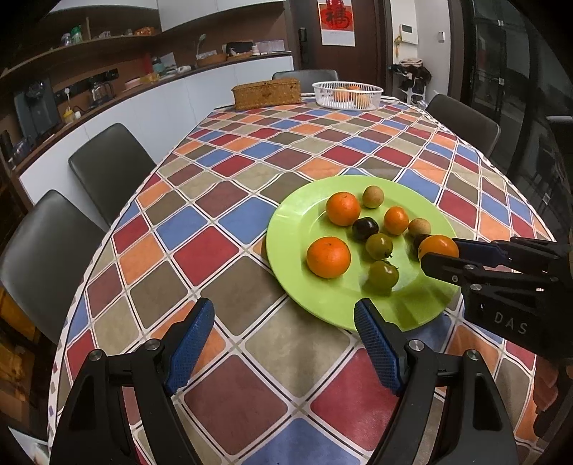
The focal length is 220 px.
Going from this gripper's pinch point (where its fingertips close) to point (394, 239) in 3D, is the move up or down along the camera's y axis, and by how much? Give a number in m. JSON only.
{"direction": "up", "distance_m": 0.039}

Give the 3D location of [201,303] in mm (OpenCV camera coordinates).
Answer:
(-45, 33, 110)

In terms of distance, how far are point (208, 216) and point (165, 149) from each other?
127.0 centimetres

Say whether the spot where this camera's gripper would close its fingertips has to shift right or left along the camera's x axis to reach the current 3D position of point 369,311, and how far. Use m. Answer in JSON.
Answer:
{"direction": "right", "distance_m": 0.044}

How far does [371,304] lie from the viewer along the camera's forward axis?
0.354ft

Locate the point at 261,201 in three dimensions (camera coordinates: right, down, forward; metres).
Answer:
(-0.032, -0.059, 0.309)

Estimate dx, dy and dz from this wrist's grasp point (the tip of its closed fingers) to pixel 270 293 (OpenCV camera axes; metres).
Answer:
(-0.013, 0.014, 0.079)

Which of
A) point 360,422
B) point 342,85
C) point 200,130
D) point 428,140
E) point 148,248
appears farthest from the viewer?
point 342,85

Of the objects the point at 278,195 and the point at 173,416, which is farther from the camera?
the point at 278,195

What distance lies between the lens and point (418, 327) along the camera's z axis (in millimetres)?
164

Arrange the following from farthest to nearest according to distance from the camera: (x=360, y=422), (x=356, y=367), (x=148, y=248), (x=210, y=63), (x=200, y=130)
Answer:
(x=210, y=63), (x=200, y=130), (x=148, y=248), (x=356, y=367), (x=360, y=422)

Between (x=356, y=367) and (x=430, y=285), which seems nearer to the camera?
(x=356, y=367)

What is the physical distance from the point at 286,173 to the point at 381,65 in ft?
7.49

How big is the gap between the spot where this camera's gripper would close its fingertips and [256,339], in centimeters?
7.3

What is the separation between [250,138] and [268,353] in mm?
480

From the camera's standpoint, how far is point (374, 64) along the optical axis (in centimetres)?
156.3

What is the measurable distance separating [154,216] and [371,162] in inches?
15.33

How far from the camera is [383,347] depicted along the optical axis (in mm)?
79

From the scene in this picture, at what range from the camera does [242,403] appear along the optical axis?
14.1cm

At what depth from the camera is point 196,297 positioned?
0.21m

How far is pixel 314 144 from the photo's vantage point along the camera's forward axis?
428 mm

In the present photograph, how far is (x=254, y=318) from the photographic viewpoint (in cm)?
19.3

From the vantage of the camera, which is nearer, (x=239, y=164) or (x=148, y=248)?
(x=148, y=248)

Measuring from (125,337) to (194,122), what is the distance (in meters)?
1.93

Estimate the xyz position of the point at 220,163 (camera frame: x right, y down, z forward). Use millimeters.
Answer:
(-129, -163, 416)

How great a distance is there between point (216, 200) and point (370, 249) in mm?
236

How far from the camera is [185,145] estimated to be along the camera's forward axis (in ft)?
1.78
